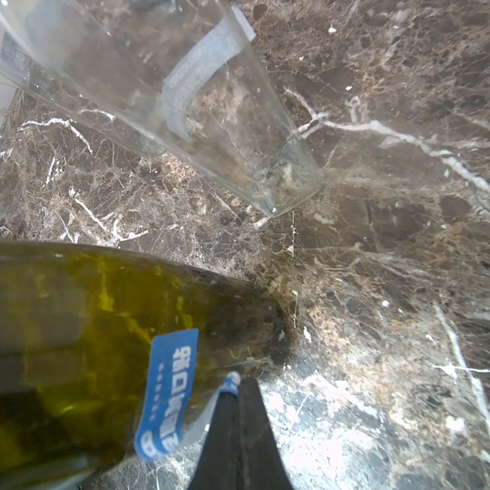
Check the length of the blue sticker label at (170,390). 4.5 cm
